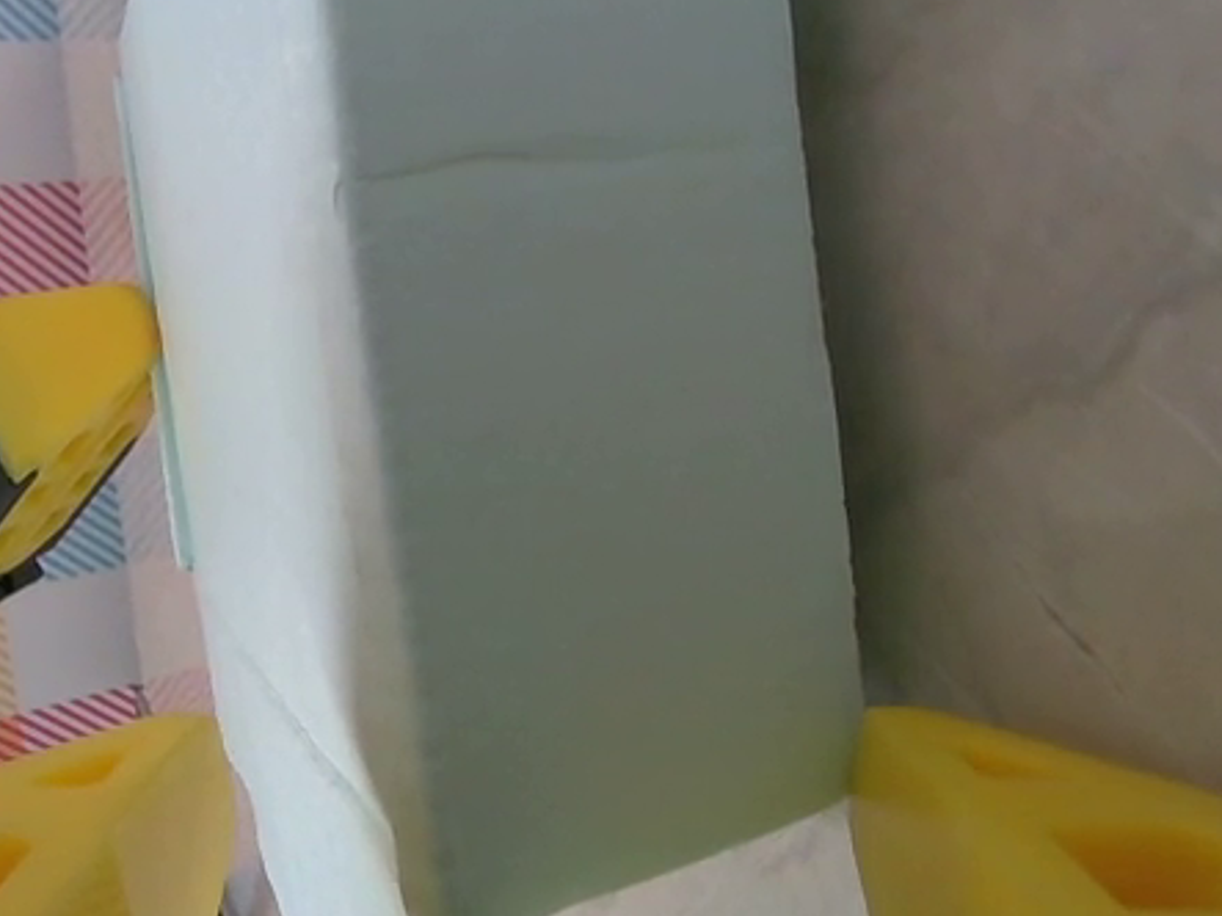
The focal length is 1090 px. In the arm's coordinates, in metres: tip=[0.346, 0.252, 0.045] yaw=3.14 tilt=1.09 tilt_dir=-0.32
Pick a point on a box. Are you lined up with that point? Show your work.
Box: at (561, 384)
Going straight down, the gripper lands at: (536, 765)
Error right in the image ≈ 0.006 m
Error up in the image ≈ 0.035 m
Image right, in the arm's axes = (cos(yaw), sin(yaw)) = (cos(3.14), sin(3.14)) = (-1.000, 0.002)
Image up, in the arm's axes = (-sin(yaw), cos(yaw)) = (-0.002, -1.000)
Move = error right × image right + error up × image up = 0.006 × (-1.000, 0.002) + 0.035 × (-0.002, -1.000) = (-0.006, -0.035) m
Target = tip + move = (0.346, 0.252) + (-0.006, -0.035) = (0.340, 0.217) m
Length of the move = √((-0.006)² + (-0.035)²) = 0.036 m
Lined up (within 0.02 m)? 0.036 ≥ 0.02, so no
